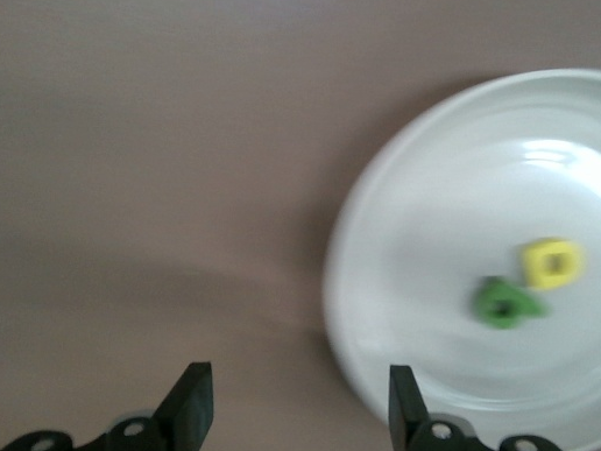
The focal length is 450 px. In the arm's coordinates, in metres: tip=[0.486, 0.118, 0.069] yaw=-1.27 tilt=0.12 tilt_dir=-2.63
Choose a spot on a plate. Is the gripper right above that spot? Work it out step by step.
Plate: at (359, 233)
Going straight down, the gripper lands at: (306, 303)
Gap right in the picture ≈ 0.026 m
Gap up in the picture ≈ 0.043 m
Picture right, in the arm's axes = (cos(yaw), sin(yaw)) = (cos(-1.27), sin(-1.27)) = (0.296, -0.955)
Picture up, in the arm's axes = (-sin(yaw), cos(yaw)) = (0.955, 0.296)
Move = gap right × picture right + gap up × picture up = 0.026 × (0.296, -0.955) + 0.043 × (0.955, 0.296) = (0.049, -0.012) m
Target = tip + move = (0.486, 0.118) + (0.049, -0.012) = (0.535, 0.106) m
Length of the move = √(0.049² + (-0.012)²) = 0.050 m
Lined up (within 0.02 m)? 0.050 ≥ 0.02, so no
